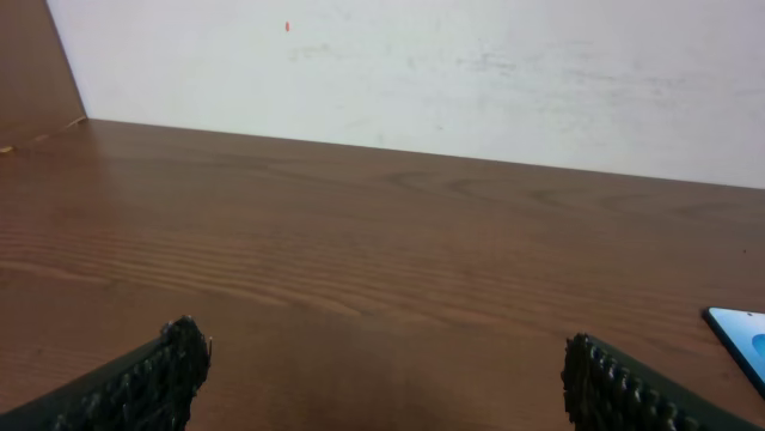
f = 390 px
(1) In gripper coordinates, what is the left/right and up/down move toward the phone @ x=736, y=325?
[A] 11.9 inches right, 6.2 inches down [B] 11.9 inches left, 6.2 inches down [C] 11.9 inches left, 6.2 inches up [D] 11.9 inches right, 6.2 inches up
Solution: [A]
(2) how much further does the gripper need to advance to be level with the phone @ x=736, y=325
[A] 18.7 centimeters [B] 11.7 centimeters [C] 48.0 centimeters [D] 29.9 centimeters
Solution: [A]
